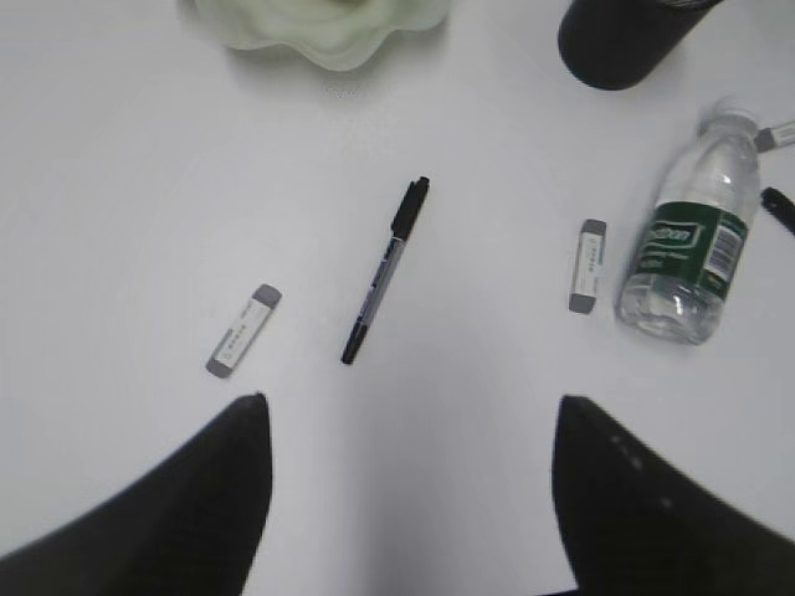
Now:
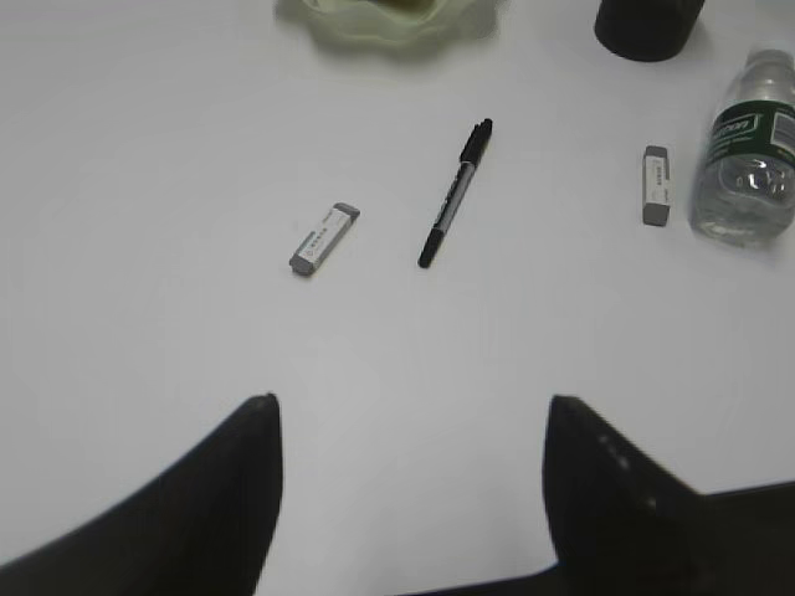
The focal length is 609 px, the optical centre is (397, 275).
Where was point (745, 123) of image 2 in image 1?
[686, 235]
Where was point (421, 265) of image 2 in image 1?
[343, 361]
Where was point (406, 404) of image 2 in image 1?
[324, 516]
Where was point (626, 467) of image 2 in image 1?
on the gripper
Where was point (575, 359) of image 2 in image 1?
[484, 467]
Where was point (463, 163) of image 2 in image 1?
[393, 238]
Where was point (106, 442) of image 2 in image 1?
hidden
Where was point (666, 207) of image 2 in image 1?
[593, 299]
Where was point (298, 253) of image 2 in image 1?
[215, 357]
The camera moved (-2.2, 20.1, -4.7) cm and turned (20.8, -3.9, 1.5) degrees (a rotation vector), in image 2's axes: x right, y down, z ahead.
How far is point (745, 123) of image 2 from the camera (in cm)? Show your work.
In image 1: (686, 235)
Lens distortion: small
With the camera's turn undone = (686, 235) rotated by (-20.8, 3.9, -1.5) degrees = (754, 455)
Shift in y = 455 − 123 = 332 px
Pixels from centre = 455 − 275 = 180 px
Depth = (focal length × move down − pixels from centre × move ahead) ÷ shift = (609 × 20.1 − 180 × (-4.7)) ÷ 332 = (12240.9 − (-846)) ÷ 332 = 13086.9 ÷ 332 = 39.4 cm
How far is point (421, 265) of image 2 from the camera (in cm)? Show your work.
In image 1: (343, 361)
Lens distortion: small
With the camera's turn undone = (343, 361) rotated by (-20.8, 3.9, -1.5) degrees = (386, 611)
Shift in y = 611 − 265 = 346 px
Pixels from centre = 611 − 275 = 336 px
Depth = (focal length × move down − pixels from centre × move ahead) ÷ shift = (609 × 20.1 − 336 × (-4.7)) ÷ 346 = (12240.9 − (-1579.2)) ÷ 346 = 13820.1 ÷ 346 = 39.9 cm
